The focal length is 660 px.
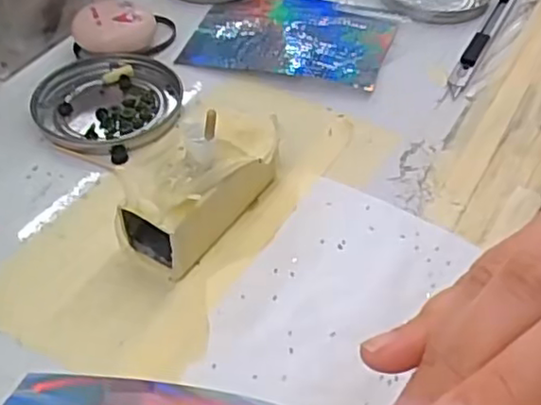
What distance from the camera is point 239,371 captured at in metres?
0.257

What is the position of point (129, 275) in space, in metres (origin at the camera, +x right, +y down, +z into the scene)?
(-0.061, 0.031, 0.291)

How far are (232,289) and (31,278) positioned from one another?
87mm

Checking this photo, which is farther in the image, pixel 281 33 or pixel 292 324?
pixel 281 33

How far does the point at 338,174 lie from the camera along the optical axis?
0.332 m

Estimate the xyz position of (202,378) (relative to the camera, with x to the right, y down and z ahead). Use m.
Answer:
(-0.026, 0.067, 0.255)

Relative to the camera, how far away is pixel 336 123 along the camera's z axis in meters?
0.359

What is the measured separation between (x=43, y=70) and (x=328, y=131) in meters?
0.175

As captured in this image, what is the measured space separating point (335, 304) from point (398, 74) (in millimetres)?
178

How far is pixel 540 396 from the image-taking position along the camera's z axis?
13.2cm

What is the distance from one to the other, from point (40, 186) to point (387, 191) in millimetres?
171

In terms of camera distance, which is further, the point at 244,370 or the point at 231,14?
the point at 231,14

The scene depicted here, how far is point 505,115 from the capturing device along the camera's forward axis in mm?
360

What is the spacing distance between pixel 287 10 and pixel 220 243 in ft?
0.657

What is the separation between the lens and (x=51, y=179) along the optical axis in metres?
0.331

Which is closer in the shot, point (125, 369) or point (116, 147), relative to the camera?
point (125, 369)

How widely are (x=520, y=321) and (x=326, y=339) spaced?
129mm

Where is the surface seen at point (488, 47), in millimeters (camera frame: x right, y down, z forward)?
(137, -97, 404)

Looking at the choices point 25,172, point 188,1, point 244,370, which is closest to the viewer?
point 244,370

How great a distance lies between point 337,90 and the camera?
0.378 metres

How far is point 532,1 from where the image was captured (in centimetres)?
45.2

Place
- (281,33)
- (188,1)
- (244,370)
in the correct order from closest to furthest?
(244,370) < (281,33) < (188,1)

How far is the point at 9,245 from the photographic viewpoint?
301 mm
